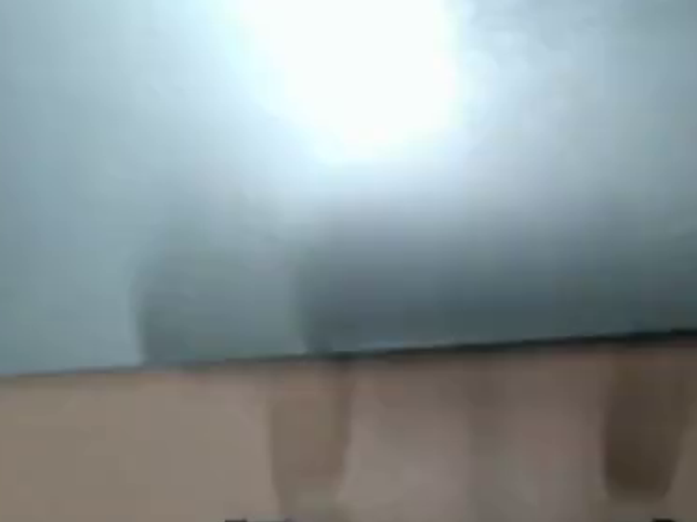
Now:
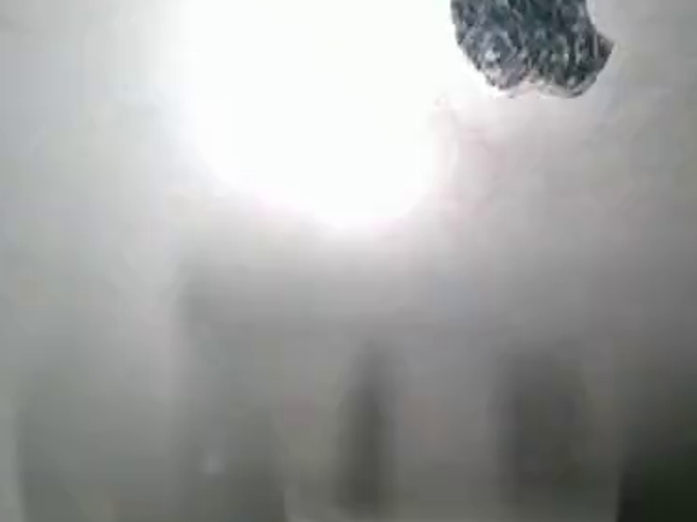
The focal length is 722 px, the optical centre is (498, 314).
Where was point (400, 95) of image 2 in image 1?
out of view
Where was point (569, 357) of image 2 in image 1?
out of view
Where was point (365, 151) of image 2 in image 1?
out of view
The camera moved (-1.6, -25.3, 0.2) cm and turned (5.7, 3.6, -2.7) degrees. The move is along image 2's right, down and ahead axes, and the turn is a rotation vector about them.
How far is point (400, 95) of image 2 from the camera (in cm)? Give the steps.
Same point in image 1: out of view, so can't triangulate
Estimated depth ≈ 11.3 cm
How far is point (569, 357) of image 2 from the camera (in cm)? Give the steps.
Same point in image 1: out of view, so can't triangulate
Estimated depth ≈ 12.2 cm
